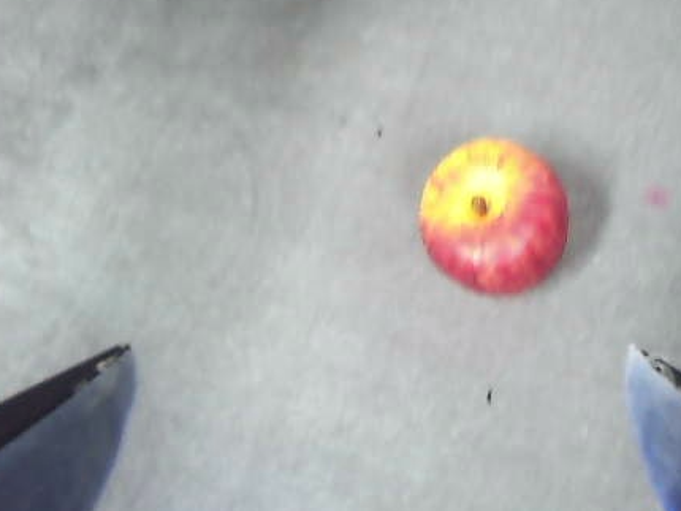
Give the 3D distance separating pixel (323, 189) and pixel (591, 49). [millimeters]
=> approximately 174 millimeters
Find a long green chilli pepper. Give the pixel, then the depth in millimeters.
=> no long green chilli pepper in view
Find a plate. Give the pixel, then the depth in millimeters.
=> not in the image
